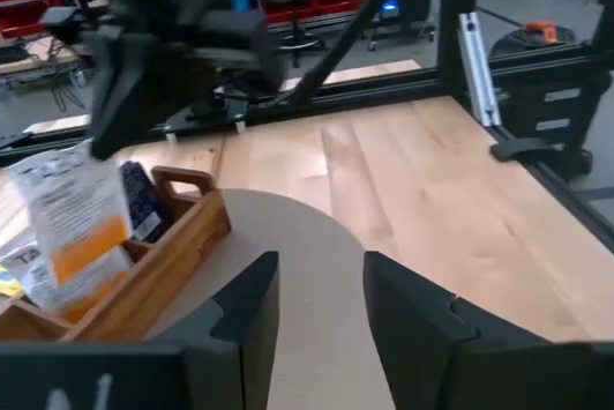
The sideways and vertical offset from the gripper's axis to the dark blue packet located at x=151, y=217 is 141 millimeters to the left and 75 millimeters down.
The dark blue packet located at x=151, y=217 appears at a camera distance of 352 millimeters.
